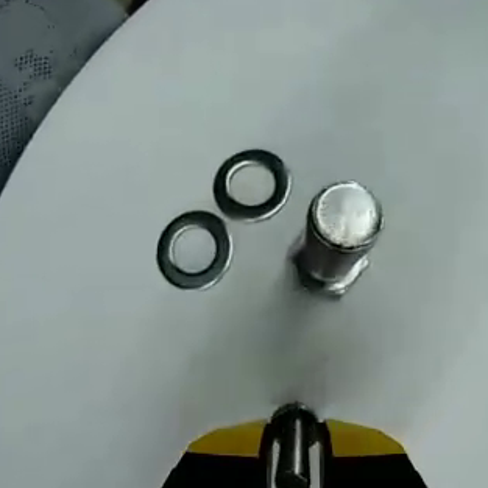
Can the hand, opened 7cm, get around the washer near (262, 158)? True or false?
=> True
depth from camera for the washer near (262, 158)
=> I'd say 14.9cm.
